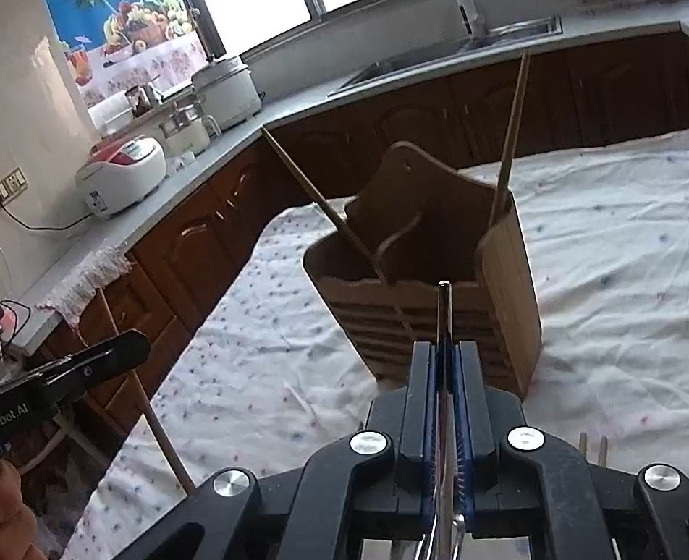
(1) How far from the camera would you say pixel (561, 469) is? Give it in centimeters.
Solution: About 6.5cm.
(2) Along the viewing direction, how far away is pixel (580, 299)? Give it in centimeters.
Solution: About 35.4cm.
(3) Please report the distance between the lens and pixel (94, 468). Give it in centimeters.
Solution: About 104.3cm.
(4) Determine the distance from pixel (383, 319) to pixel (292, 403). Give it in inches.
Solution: About 6.0in.
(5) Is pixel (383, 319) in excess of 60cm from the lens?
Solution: No.
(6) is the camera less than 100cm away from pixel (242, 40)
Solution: No.
